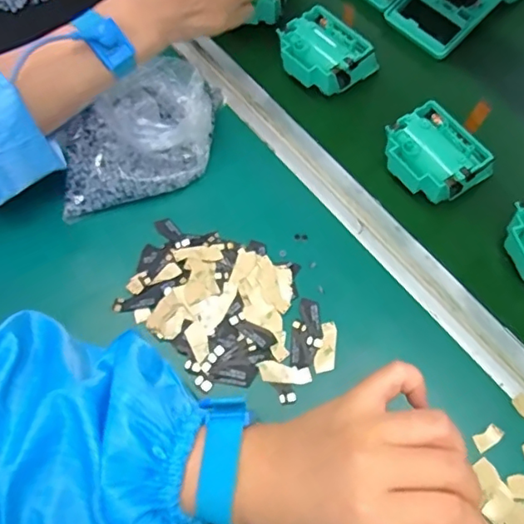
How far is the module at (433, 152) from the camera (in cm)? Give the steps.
Endpoints: (398, 118), (469, 190)
Real size ≈ 8.5 cm
Size in the image = sqrt((469 - 398)^2 + (190 - 118)^2) = 101 px
Focal length ≈ 550 px
Distance = focal length * real size / size in the image = 550 * 8.5 / 101 = 46.3 cm
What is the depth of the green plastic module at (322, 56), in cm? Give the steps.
Endpoints: (301, 14), (347, 89)
Real size ≈ 8.2 cm
Size in the image = sqrt((347 - 301)^2 + (89 - 14)^2) = 88 px
Distance = focal length * real size / size in the image = 550 * 8.2 / 88 = 51.2 cm
